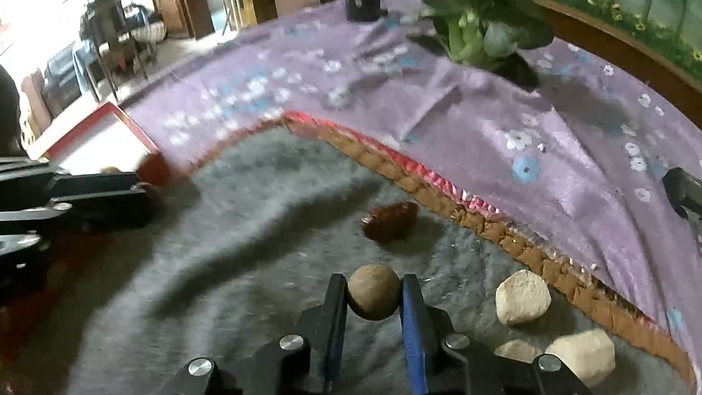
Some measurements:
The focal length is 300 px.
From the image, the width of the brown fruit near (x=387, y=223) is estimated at two centimetres.
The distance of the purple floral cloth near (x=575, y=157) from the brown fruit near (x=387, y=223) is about sixteen centimetres.
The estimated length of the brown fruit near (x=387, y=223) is three centimetres.
